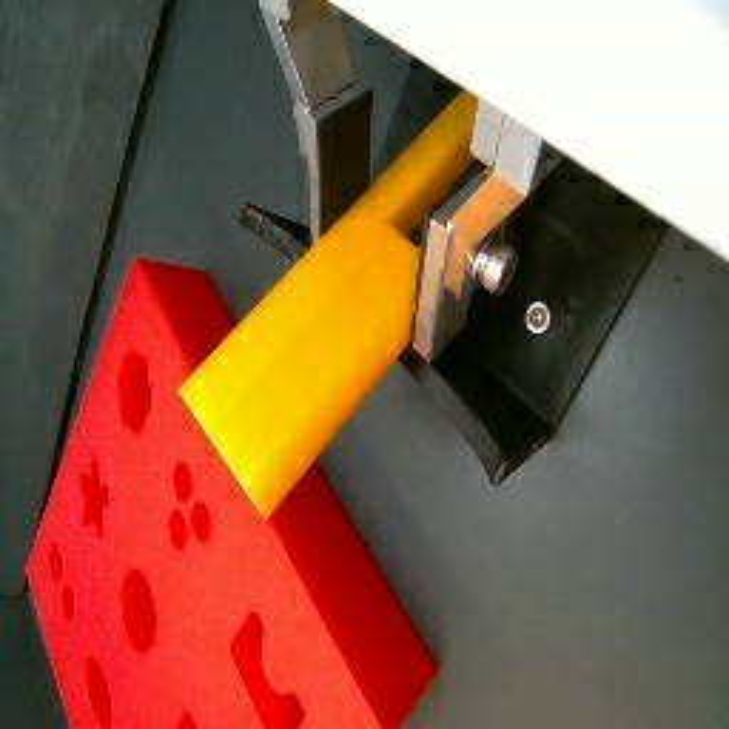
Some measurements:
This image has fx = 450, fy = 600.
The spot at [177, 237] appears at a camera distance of 31.4 cm.
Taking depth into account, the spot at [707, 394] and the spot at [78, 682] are 37.4 cm apart.
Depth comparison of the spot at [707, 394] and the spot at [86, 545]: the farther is the spot at [86, 545].
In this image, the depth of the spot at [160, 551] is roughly 24.4 cm.
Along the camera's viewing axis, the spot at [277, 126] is 26.2 cm out.
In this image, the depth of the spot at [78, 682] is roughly 29.8 cm.
